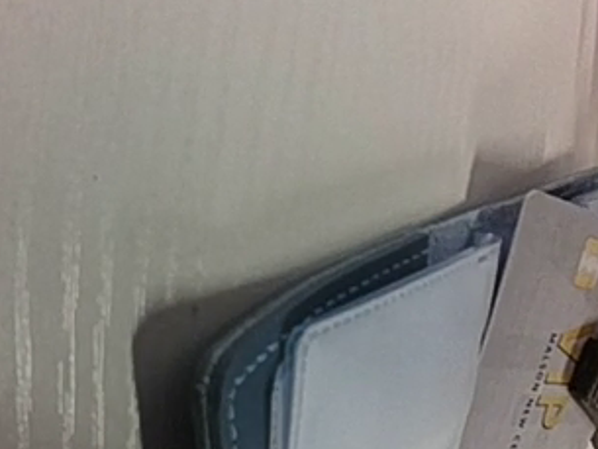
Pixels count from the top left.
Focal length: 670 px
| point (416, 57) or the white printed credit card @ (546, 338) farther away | The white printed credit card @ (546, 338). |
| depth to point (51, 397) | 6.0 centimetres. |
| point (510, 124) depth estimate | 13.8 centimetres. |
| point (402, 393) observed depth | 10.4 centimetres. |
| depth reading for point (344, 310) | 8.6 centimetres. |
